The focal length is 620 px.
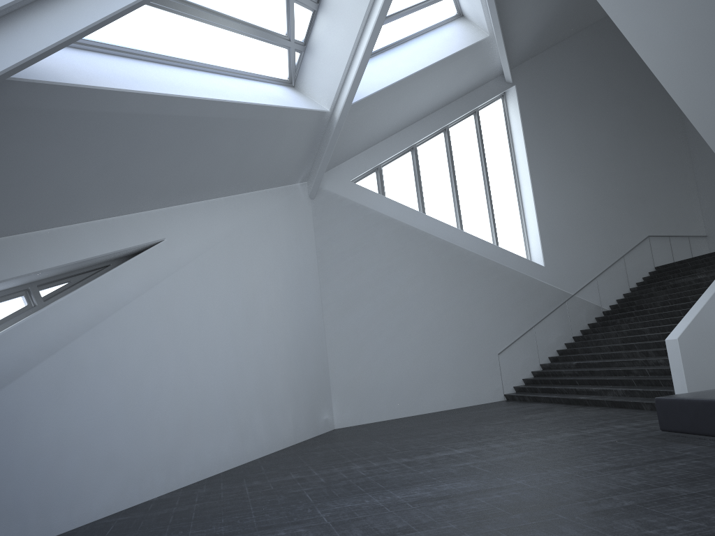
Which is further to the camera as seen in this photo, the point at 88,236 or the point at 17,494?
the point at 88,236

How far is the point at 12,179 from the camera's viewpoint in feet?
21.5

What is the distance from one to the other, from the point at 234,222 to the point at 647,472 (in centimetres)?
790

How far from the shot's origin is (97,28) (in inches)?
229

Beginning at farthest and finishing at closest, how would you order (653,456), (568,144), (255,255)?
(568,144), (255,255), (653,456)

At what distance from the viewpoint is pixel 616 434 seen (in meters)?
9.10

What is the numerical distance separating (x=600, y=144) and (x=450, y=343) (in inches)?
381

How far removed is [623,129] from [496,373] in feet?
35.2

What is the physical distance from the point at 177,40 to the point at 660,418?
869 centimetres

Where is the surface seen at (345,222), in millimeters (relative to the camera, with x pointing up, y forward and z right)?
(1158, 15674, -292)

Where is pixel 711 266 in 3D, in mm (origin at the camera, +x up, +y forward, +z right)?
(49, 17489, 9989)

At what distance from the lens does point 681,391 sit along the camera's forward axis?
34.7 feet

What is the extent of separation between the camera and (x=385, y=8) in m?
11.9

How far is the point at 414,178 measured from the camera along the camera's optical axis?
17710 mm

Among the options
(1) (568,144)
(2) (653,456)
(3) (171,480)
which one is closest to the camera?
(2) (653,456)

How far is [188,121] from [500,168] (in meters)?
12.7

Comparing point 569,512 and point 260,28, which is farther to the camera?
point 260,28

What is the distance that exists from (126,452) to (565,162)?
16.7 m

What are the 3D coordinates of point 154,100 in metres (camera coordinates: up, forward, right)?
(2.12, 7.87, -2.58)

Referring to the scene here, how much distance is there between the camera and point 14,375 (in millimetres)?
6441

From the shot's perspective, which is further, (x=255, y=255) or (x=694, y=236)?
(x=694, y=236)

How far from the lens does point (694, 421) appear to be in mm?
7562

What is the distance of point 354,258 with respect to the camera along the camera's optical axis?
15592mm
